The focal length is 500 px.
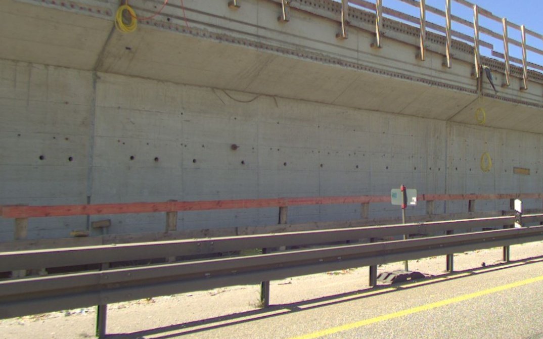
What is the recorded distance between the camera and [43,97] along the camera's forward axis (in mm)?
8551

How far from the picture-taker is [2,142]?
821cm

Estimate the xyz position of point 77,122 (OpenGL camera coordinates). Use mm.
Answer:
(-3255, 769, -8852)

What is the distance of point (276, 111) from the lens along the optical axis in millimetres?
11251

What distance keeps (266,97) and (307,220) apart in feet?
9.40

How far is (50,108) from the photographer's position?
8.63m

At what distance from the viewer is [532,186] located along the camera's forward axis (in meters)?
17.8

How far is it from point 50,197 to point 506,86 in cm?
1286

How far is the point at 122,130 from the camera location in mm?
9282

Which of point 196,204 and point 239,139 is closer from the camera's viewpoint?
point 196,204

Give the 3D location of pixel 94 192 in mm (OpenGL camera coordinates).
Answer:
(-3020, -384, -8957)

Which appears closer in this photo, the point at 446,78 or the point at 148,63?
the point at 148,63

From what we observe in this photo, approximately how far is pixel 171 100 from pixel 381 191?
613 cm

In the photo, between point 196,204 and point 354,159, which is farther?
point 354,159

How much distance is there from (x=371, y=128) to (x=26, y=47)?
802 centimetres

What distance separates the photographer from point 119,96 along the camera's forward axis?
30.4ft

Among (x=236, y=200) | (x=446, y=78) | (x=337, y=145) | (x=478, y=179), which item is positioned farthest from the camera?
(x=478, y=179)

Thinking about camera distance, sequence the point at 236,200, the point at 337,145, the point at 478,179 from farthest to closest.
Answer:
the point at 478,179
the point at 337,145
the point at 236,200

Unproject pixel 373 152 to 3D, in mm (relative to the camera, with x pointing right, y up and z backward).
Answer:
(2699, 433, -13032)

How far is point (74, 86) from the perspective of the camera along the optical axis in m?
8.85

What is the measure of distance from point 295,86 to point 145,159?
3.65 m

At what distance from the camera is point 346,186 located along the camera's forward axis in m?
12.4

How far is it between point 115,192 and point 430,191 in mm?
9037
